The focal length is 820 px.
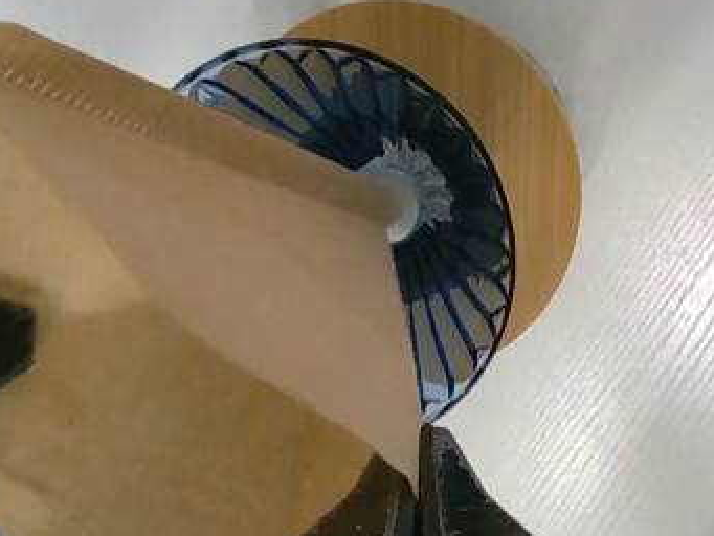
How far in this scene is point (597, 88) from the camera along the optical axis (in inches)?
13.24

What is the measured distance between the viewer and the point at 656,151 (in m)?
0.336

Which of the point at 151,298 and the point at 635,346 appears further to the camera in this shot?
the point at 635,346

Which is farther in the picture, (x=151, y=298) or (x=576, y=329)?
(x=576, y=329)

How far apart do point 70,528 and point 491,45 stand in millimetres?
172

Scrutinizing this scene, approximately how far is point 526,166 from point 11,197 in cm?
15.2

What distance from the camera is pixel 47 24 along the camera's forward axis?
399 mm

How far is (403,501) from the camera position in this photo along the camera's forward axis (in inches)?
3.93

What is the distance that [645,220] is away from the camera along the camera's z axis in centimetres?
34.3

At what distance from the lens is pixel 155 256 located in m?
0.145

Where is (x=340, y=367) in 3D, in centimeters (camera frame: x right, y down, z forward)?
(-0.3, 1.7, 13.7)

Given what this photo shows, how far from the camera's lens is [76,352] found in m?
0.154

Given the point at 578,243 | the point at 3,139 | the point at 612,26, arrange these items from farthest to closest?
the point at 578,243 > the point at 612,26 > the point at 3,139

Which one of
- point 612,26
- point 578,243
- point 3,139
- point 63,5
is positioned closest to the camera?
point 3,139

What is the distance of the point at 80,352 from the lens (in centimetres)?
15.4

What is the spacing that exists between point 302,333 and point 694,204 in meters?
0.250

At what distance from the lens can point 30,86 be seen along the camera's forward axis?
0.148 m

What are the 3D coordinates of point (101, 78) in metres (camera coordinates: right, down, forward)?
(-0.044, -0.033, 0.150)

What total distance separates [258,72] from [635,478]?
279 millimetres

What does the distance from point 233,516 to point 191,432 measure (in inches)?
0.70

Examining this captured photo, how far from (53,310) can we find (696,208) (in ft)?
0.890

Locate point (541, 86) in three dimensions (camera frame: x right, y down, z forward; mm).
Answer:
(54, -53, 242)

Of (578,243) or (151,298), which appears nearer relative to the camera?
(151,298)
